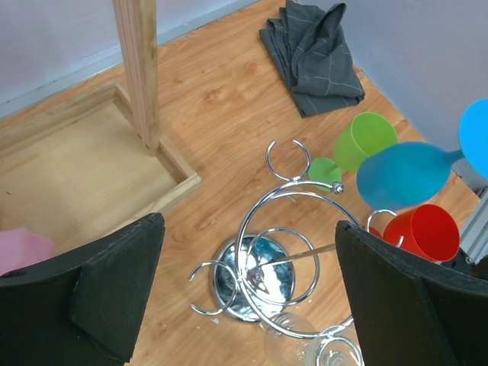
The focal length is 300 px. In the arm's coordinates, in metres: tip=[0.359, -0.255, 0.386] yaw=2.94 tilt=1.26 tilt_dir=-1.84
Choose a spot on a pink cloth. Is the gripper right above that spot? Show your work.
Pink cloth: pixel (23, 248)
Spot straight below the gripper: (197, 278)
Error right in the picture ≈ -0.205 m
Error up in the picture ≈ 0.014 m
Picture right, in the arm's axes = (cos(yaw), sin(yaw)) = (cos(2.94), sin(2.94)) = (-0.980, 0.200)
Picture up, in the arm's axes = (-sin(yaw), cos(yaw)) = (-0.200, -0.980)
Move = error right × picture right + error up × picture up = -0.205 × (-0.980, 0.200) + 0.014 × (-0.200, -0.980) = (0.198, -0.055) m
Target = tip + move = (0.359, -0.255) + (0.198, -0.055) = (0.557, -0.310) m
Distance to move = √(0.198² + (-0.055)²) = 0.205 m
Lined up (within 0.02 m)? 0.205 ≥ 0.02, so no
